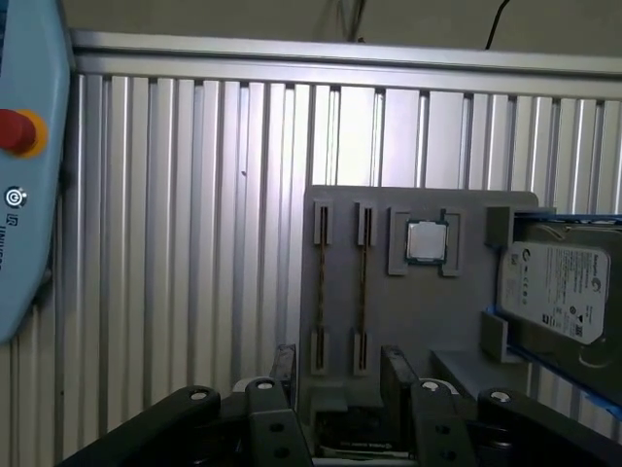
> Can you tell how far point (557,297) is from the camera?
Looks like 253 mm.
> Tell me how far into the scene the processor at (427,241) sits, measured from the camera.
Around 320 mm.
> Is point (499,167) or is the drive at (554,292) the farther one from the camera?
Point (499,167) is deeper.
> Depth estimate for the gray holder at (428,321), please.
336 mm from the camera.
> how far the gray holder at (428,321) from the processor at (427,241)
About 72 mm.
